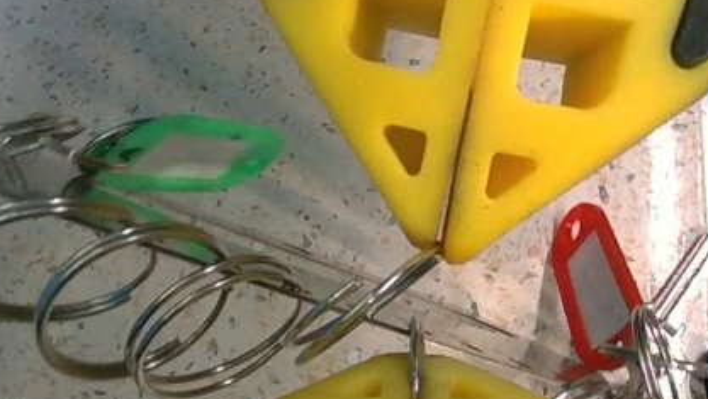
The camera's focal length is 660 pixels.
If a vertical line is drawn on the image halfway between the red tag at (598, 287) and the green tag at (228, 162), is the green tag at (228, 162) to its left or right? Left
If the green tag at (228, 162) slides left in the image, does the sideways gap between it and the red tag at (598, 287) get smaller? No
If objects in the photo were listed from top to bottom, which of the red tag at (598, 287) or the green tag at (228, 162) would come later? The red tag
